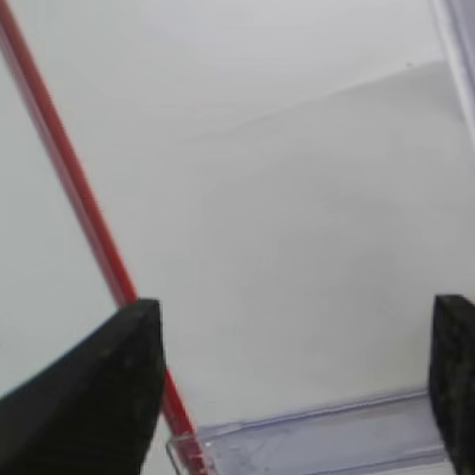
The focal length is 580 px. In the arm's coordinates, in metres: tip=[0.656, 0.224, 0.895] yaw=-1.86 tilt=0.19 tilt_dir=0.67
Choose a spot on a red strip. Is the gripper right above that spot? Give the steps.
Red strip: at (24, 70)
Going straight down, the gripper lands at: (338, 200)
Error right in the picture ≈ -0.126 m
Error up in the picture ≈ 0.049 m
Picture right, in the arm's axes = (cos(yaw), sin(yaw)) = (cos(-1.86), sin(-1.86)) = (-0.285, -0.958)
Picture up, in the arm's axes = (-sin(yaw), cos(yaw)) = (0.958, -0.285)
Move = error right × picture right + error up × picture up = -0.126 × (-0.285, -0.958) + 0.049 × (0.958, -0.285) = (0.083, 0.107) m
Target = tip + move = (0.656, 0.224) + (0.083, 0.107) = (0.739, 0.331) m
Length of the move = √(0.083² + 0.107²) = 0.135 m
Lined up (within 0.02 m)? 0.135 ≥ 0.02, so no
